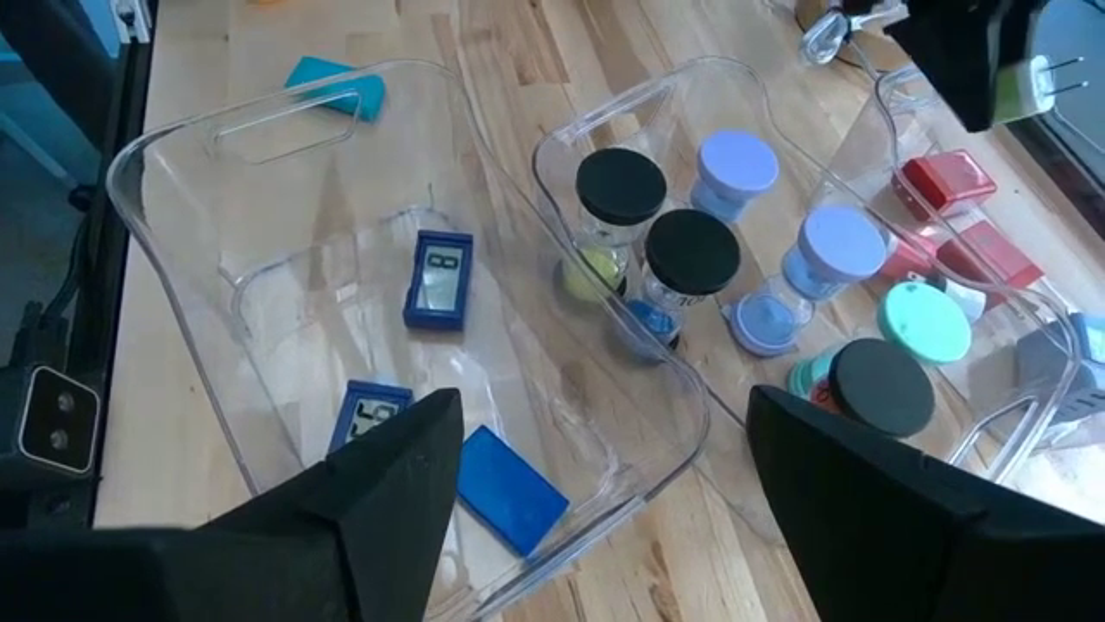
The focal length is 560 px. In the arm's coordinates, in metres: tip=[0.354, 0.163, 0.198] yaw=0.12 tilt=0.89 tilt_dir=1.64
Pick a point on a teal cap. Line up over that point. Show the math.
Teal cap: pixel (922, 318)
Spot straight below the gripper: (556, 550)
Error right in the image ≈ 0.172 m
Error up in the image ≈ 0.096 m
Image right, in the arm's axes = (cos(yaw), sin(yaw)) = (cos(0.12), sin(0.12)) = (0.993, 0.120)
Image up, in the arm's axes = (-sin(yaw), cos(yaw)) = (-0.120, 0.993)
Move = error right × image right + error up × image up = 0.172 × (0.993, 0.120) + 0.096 × (-0.120, 0.993) = (0.159, 0.116) m
Goal = tip + move = (0.354, 0.163) + (0.159, 0.116) = (0.513, 0.279) m
Length of the move = √(0.159² + 0.116²) = 0.197 m
Lined up to begin with (within 0.02 m)? 0.197 ≥ 0.02, so no
